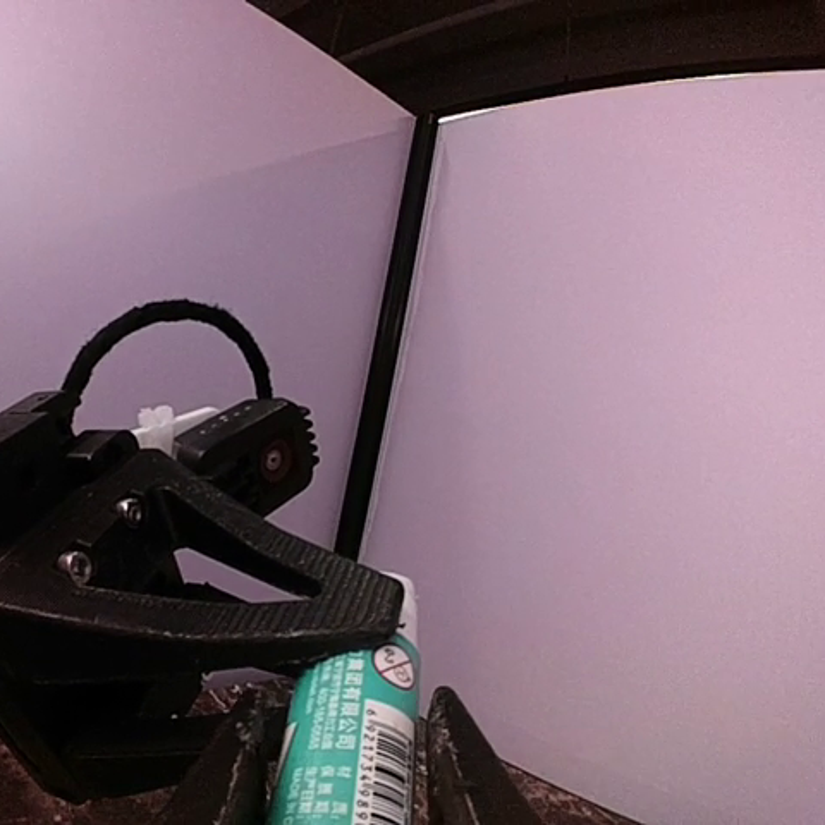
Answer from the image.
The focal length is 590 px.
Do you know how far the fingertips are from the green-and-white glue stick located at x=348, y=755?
18 millimeters
